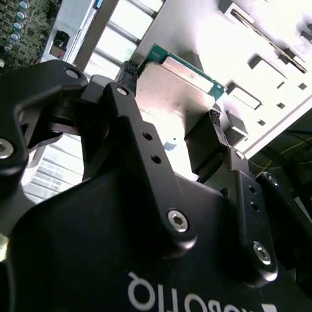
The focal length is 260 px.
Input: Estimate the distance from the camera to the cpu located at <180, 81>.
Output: 0.14 meters
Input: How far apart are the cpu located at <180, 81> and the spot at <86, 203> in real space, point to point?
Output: 0.10 meters
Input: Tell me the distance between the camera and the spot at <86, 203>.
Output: 0.07 meters
